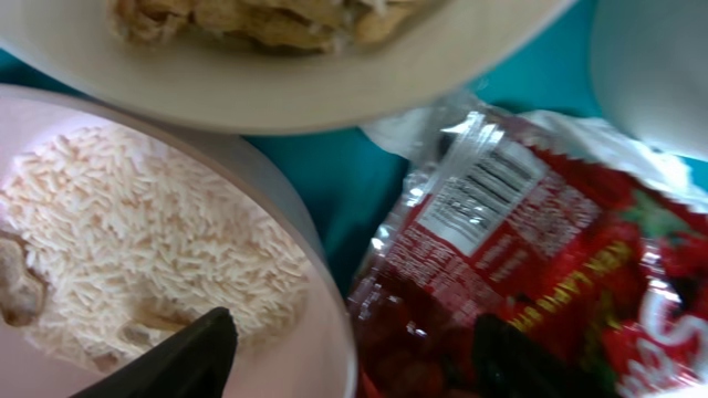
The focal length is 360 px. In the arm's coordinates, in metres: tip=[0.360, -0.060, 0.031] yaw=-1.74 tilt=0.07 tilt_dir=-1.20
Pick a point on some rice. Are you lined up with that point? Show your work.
Rice: at (156, 248)
Spot straight below the gripper: (347, 269)
Error right in the picture ≈ -0.057 m
Error up in the picture ≈ 0.013 m
Picture right, in the arm's axes = (cos(yaw), sin(yaw)) = (cos(-1.74), sin(-1.74)) = (-0.168, -0.986)
Picture up, in the arm's axes = (-sin(yaw), cos(yaw)) = (0.986, -0.168)
Move = error right × picture right + error up × picture up = -0.057 × (-0.168, -0.986) + 0.013 × (0.986, -0.168) = (0.022, 0.054) m
New position = tip + move = (0.360, -0.060) + (0.022, 0.054) = (0.382, -0.006) m
Length of the move = √(0.022² + 0.054²) = 0.058 m
Lined up (within 0.02 m)? 0.058 ≥ 0.02, so no
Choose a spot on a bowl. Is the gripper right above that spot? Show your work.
Bowl: at (308, 363)
Spot straight below the gripper: (347, 269)
Error right in the picture ≈ -0.013 m
Error up in the picture ≈ -0.024 m
Picture right, in the arm's axes = (cos(yaw), sin(yaw)) = (cos(-1.74), sin(-1.74)) = (-0.168, -0.986)
Picture up, in the arm's axes = (-sin(yaw), cos(yaw)) = (0.986, -0.168)
Move = error right × picture right + error up × picture up = -0.013 × (-0.168, -0.986) + (-0.024) × (0.986, -0.168) = (-0.021, 0.017) m
New position = tip + move = (0.360, -0.060) + (-0.021, 0.017) = (0.339, -0.043) m
Length of the move = √((-0.021)² + 0.017²) = 0.027 m
Lined up (within 0.02 m)? 0.027 ≥ 0.02, so no
